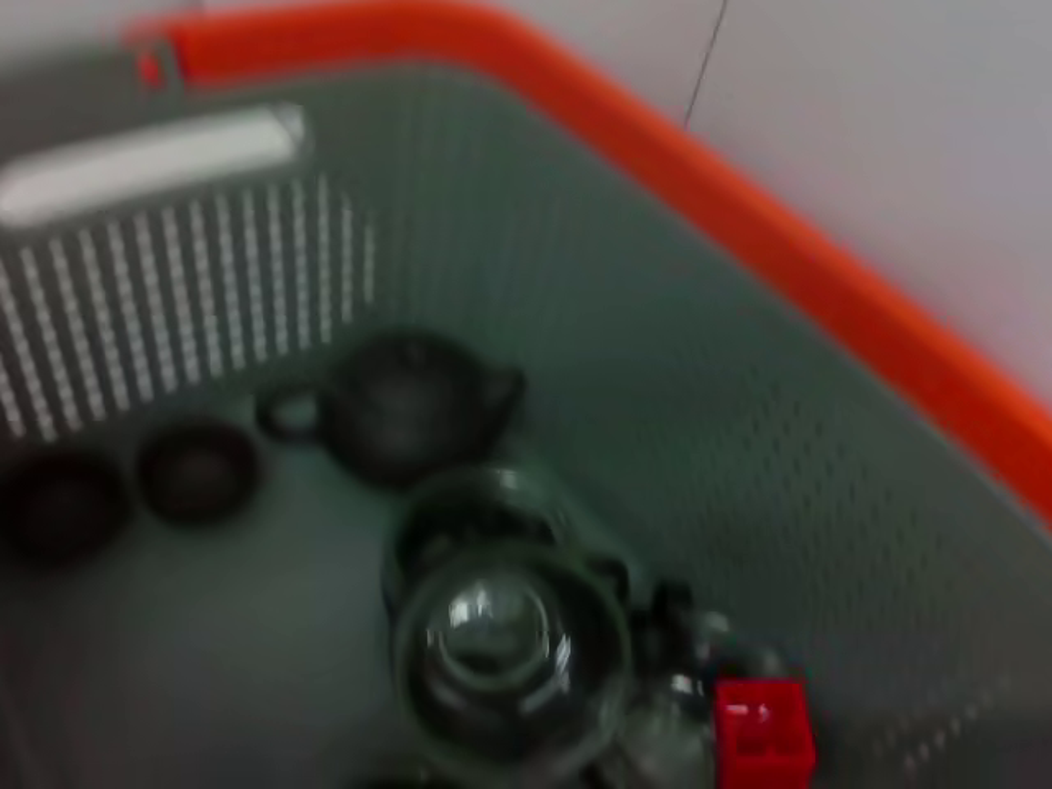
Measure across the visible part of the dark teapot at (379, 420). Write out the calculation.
Physical size ≈ 6.7 cm
Endpoints: (356, 473), (420, 331)
Size in the image = √((420 − 356)² + (473 − 331)²) = 156 px
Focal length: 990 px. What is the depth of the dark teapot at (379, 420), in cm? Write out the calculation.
Depth = focal length × physical size ÷ size in the image = 990 × 6.7 ÷ 156 = 42.5 cm
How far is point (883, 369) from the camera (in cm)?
29.1
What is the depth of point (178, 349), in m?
0.396
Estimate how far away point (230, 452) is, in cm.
41.5
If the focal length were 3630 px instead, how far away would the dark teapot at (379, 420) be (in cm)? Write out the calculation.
Depth = focal length × physical size ÷ size in the image = 3630 × 6.7 ÷ 156 = 155.9 cm
